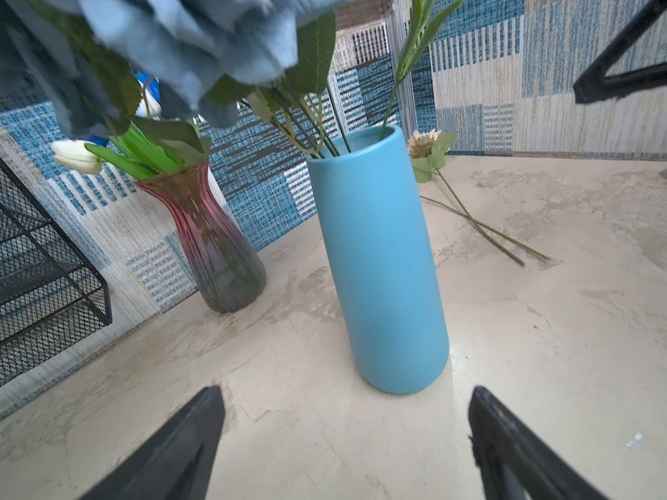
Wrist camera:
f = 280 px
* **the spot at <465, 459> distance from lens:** 8.5 in.
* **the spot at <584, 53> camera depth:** 18.8 in.
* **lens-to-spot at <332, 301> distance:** 15.9 in.
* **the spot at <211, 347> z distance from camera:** 15.9 in.
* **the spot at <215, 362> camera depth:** 15.0 in.
